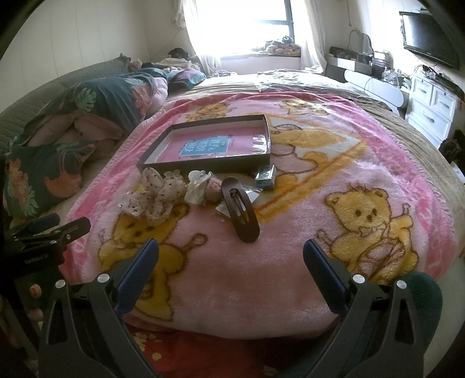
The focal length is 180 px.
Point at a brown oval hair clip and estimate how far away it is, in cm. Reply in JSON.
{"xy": [246, 225], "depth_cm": 23.2}
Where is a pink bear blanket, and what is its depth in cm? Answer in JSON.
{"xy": [351, 188], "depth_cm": 27.2}
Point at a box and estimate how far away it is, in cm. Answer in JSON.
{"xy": [226, 144], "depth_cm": 43.3}
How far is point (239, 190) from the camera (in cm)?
26.4
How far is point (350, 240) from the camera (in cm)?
20.5
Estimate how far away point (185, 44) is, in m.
2.026
